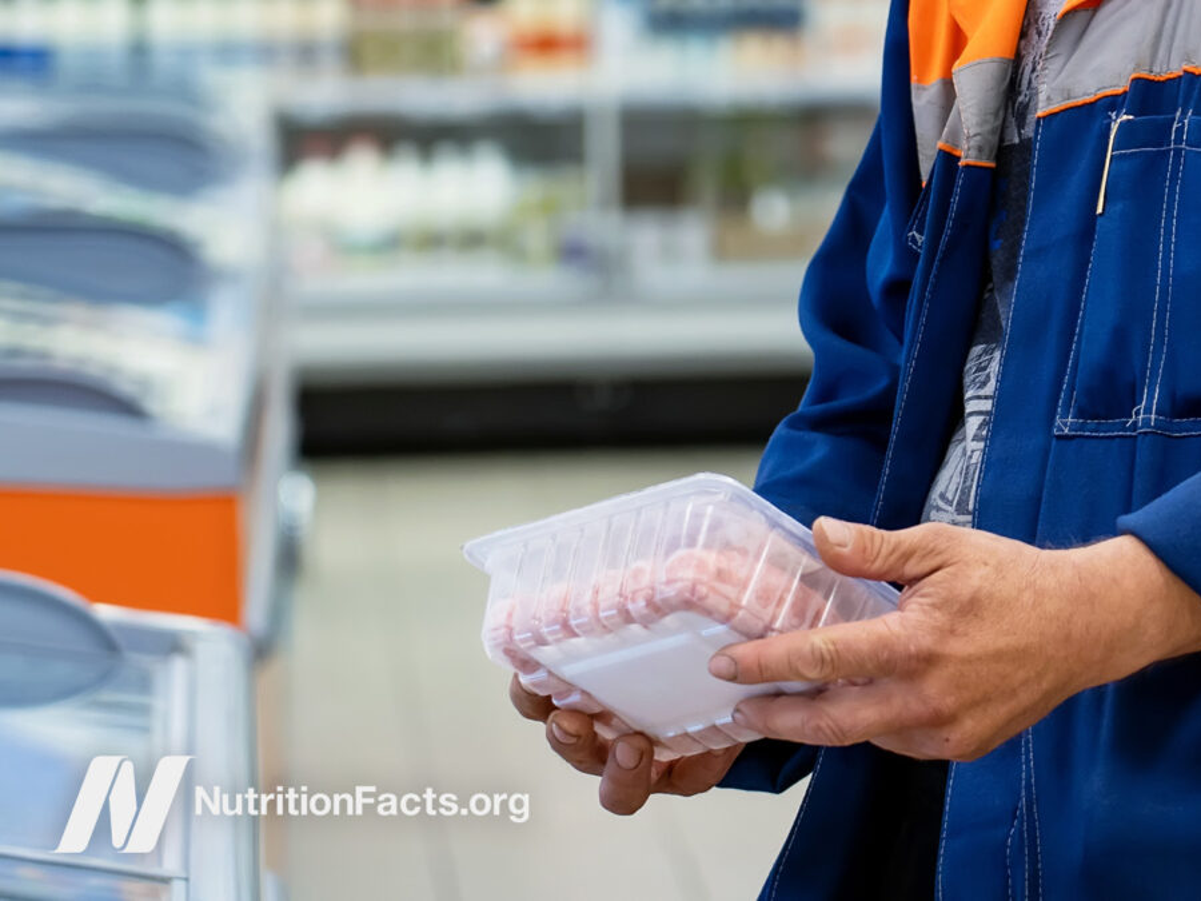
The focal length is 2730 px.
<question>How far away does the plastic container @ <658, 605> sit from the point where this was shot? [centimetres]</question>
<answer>approx. 126.4 centimetres</answer>
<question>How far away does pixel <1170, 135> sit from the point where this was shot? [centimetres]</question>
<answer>approx. 135.3 centimetres</answer>
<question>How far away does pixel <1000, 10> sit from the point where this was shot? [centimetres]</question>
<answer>approx. 144.1 centimetres</answer>
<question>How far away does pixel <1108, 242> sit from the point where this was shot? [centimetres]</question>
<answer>approx. 136.1 centimetres</answer>
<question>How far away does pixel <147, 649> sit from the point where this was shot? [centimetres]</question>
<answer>approx. 177.9 centimetres</answer>
